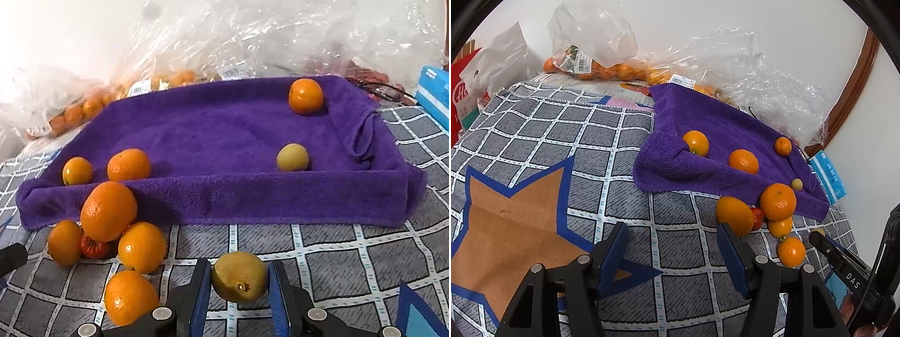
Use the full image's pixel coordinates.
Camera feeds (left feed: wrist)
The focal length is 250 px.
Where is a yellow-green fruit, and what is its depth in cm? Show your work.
Location: (239, 277)
Endpoints: (239, 251), (239, 303)
Span in pixels = 303 - 251 = 52 px
True span ≈ 2.4 cm
Distance = focal length × true span / span in pixels = 250 × 2.4 / 52 = 11.5 cm
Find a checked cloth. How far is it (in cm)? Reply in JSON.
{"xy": [356, 252], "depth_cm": 14.3}
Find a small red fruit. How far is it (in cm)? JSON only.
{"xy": [95, 247], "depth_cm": 15.4}
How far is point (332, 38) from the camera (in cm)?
25.3
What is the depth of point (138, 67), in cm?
35.9
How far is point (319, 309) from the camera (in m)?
0.08
